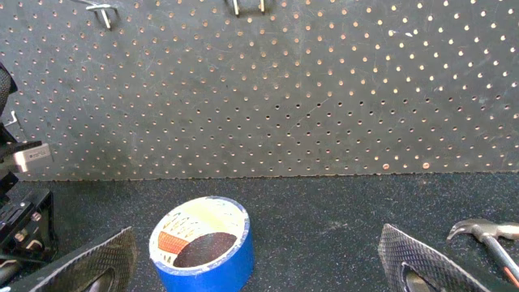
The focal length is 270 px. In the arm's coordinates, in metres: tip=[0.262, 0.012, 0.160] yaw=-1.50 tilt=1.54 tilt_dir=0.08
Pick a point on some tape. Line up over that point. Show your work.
Tape: pixel (203, 242)
Where the gripper would land: below the image
Error right in the image ≈ -0.075 m
Error up in the image ≈ 0.126 m
Image right, in the arm's axes = (cos(yaw), sin(yaw)) = (cos(-1.50), sin(-1.50)) = (0.071, -0.997)
Image up, in the arm's axes = (-sin(yaw), cos(yaw)) = (0.997, 0.071)
Move = error right × image right + error up × image up = -0.075 × (0.071, -0.997) + 0.126 × (0.997, 0.071) = (0.120, 0.084) m
Target = tip + move = (0.262, 0.012) + (0.120, 0.084) = (0.382, 0.096) m
Length of the move = √(0.120² + 0.084²) = 0.146 m
Lined up before moving (within 0.02 m)? 0.146 ≥ 0.02, so no
